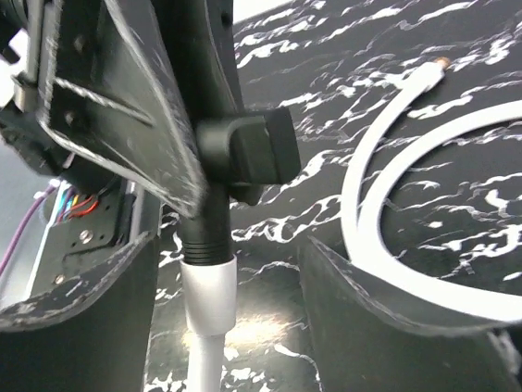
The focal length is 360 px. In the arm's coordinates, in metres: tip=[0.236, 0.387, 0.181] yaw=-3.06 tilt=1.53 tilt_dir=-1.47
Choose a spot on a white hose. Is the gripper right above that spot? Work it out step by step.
White hose: pixel (473, 304)
Going straight down, the gripper lands at: (225, 242)
Gap right in the picture ≈ 0.097 m
Gap up in the picture ≈ -0.012 m
Picture right, in the arm's axes = (cos(yaw), sin(yaw)) = (cos(-3.06), sin(-3.06)) = (-0.997, -0.082)
Picture up, in the arm's axes = (-sin(yaw), cos(yaw)) = (0.082, -0.997)
Move = gap right × picture right + gap up × picture up = 0.097 × (-0.997, -0.082) + (-0.012) × (0.082, -0.997) = (-0.098, 0.004) m
Target = tip + move = (0.236, 0.387) + (-0.098, 0.004) = (0.138, 0.391) m
Distance to move = √((-0.098)² + 0.004²) = 0.098 m
Lined up (within 0.02 m)? 0.098 ≥ 0.02, so no
